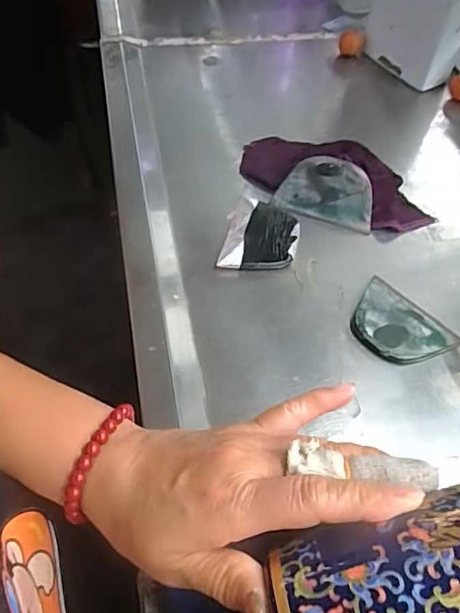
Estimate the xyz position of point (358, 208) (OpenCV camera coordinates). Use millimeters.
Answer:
(114, -84, 467)

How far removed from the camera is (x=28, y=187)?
145.0 centimetres

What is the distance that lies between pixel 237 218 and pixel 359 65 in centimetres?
31.9

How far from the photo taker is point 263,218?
18.10 inches

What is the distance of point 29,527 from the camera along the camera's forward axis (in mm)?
272

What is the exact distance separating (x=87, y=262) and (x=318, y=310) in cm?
86.0

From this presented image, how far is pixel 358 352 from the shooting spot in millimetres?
384

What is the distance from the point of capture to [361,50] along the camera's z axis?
0.64 metres

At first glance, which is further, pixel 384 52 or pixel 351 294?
pixel 384 52

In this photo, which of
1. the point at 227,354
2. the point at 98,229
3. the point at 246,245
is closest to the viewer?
the point at 227,354

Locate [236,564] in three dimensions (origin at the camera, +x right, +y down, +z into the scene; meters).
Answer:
(0.003, 0.109, 0.210)

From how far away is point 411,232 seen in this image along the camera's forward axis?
1.555ft

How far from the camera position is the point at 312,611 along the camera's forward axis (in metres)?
0.18

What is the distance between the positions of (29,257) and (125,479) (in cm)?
103.9

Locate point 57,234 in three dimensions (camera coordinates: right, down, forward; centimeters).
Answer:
(-39.6, -16.3, 122.8)

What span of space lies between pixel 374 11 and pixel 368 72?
0.202 feet

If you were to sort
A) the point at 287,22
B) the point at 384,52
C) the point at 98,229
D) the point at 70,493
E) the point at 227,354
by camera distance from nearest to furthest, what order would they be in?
the point at 70,493 < the point at 227,354 < the point at 384,52 < the point at 287,22 < the point at 98,229

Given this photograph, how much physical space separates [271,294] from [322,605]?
0.862 ft

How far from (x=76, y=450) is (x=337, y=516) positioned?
0.13 metres

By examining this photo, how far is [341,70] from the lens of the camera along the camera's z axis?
2.127 ft

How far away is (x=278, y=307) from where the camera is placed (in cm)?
40.8

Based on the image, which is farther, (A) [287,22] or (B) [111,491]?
(A) [287,22]

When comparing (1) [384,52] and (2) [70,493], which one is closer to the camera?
(2) [70,493]
